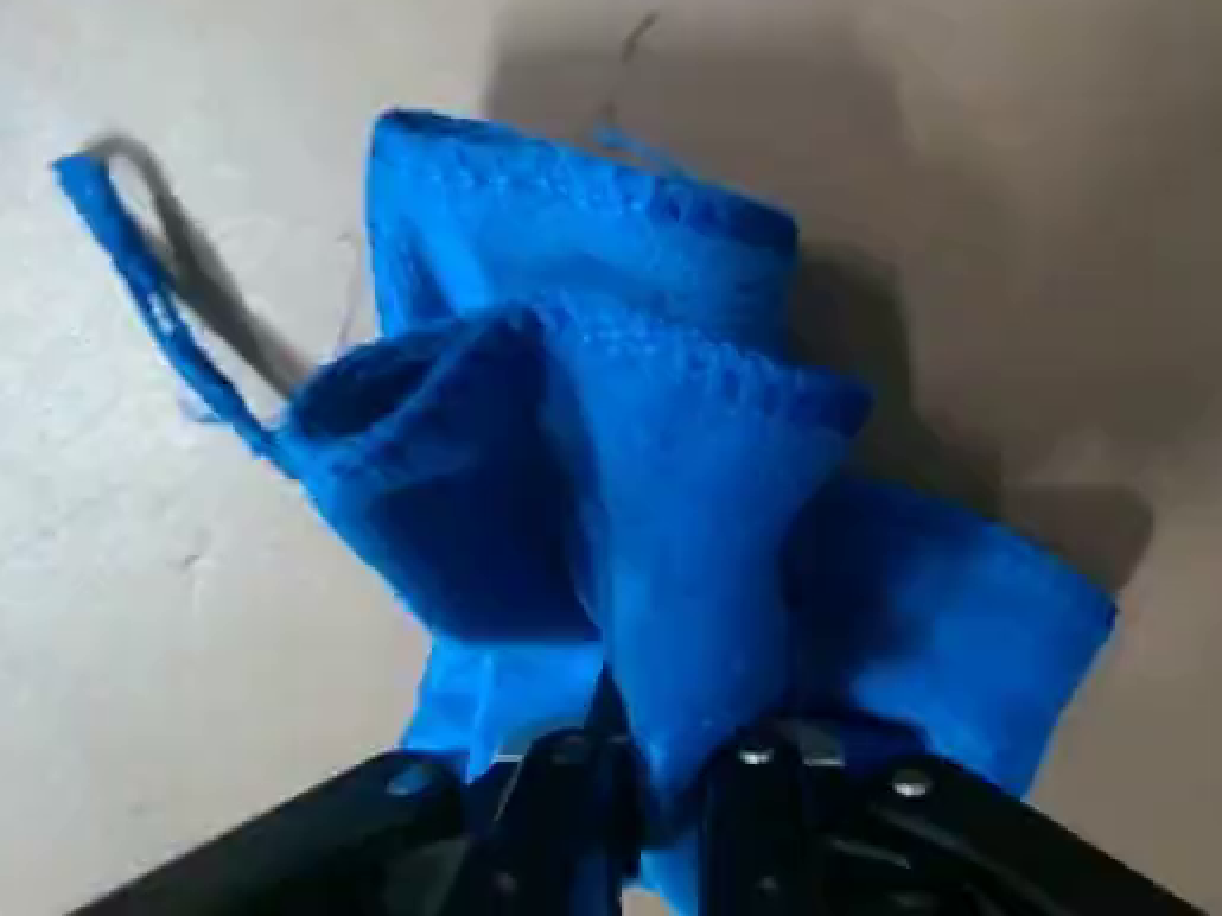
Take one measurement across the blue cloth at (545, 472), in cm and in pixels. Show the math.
Physical size ≈ 6.3 cm
Edges: (399, 595), (794, 264)
Apparent size = √((794 − 399)² + (595 − 264)²) = 515 px
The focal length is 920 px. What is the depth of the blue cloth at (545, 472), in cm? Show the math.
Depth = focal length × physical size / apparent size = 920 × 6.3 / 515 = 11.3 cm
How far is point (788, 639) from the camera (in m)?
0.12
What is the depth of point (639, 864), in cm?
12.0
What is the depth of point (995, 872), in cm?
8.7
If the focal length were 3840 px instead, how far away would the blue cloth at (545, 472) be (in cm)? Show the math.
Depth = focal length × physical size / apparent size = 3840 × 6.3 / 515 = 47.0 cm
